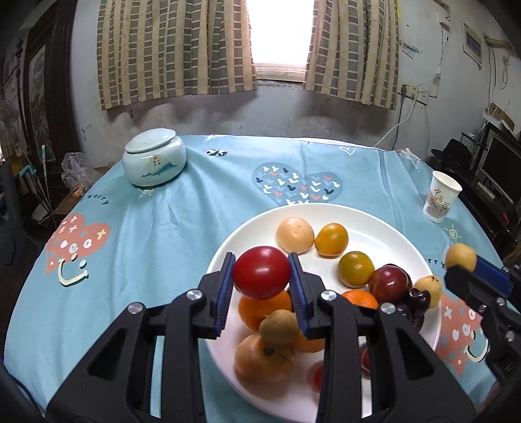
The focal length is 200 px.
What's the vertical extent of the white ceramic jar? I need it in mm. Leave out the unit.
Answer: 79
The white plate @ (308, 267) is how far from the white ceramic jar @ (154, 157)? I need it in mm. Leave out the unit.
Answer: 304
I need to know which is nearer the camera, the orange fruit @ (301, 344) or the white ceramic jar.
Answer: orange fruit
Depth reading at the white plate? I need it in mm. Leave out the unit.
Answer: 218
